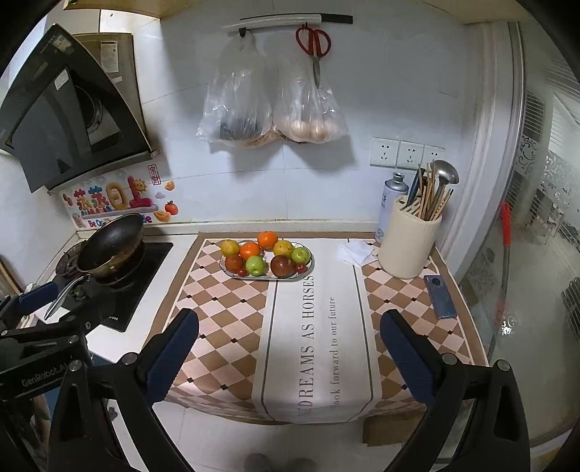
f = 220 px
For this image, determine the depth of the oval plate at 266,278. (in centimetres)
63.1 centimetres.

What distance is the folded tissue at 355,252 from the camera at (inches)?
27.1 inches.

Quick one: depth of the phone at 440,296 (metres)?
0.534 metres.

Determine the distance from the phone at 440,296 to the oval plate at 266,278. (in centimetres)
51.9 centimetres.

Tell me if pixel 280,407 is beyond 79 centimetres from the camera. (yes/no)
No.

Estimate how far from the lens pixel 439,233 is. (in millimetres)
697 millimetres.

